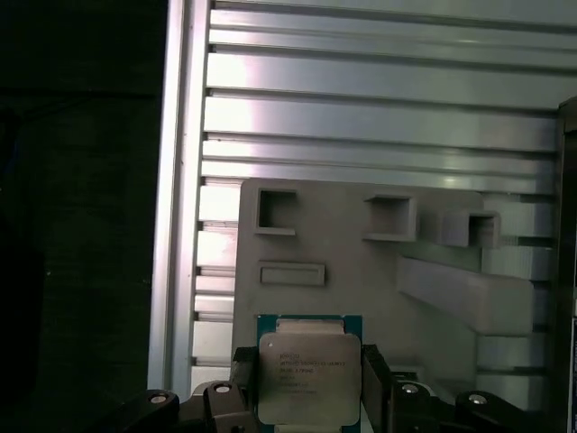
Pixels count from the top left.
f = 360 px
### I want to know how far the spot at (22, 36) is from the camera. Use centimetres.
roughly 112.9 centimeters

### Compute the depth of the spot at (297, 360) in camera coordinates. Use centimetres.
roughly 14.7 centimeters

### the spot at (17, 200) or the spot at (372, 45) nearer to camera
the spot at (372, 45)

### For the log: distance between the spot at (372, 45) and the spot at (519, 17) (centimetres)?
roughly 14.1 centimeters

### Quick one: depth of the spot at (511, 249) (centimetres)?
roughly 32.6 centimeters

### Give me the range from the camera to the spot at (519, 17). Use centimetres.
roughly 32.8 centimeters

